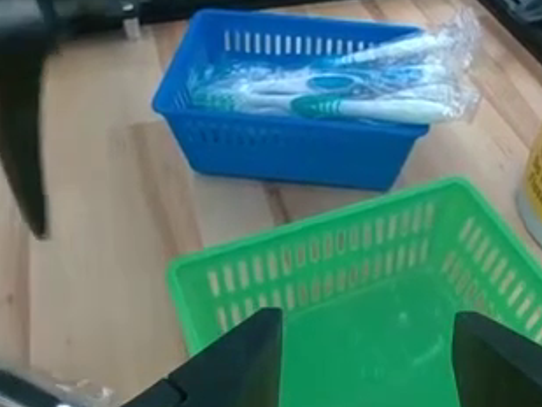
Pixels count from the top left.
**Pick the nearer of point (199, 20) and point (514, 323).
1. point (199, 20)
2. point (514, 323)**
2

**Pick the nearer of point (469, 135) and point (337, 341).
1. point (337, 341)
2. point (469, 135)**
1

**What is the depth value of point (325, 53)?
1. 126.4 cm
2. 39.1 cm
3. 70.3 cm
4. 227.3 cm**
2

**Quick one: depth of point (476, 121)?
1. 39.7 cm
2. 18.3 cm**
1

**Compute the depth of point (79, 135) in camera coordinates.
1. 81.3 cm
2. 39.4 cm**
2

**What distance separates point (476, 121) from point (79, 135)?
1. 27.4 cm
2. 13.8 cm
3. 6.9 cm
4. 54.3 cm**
1

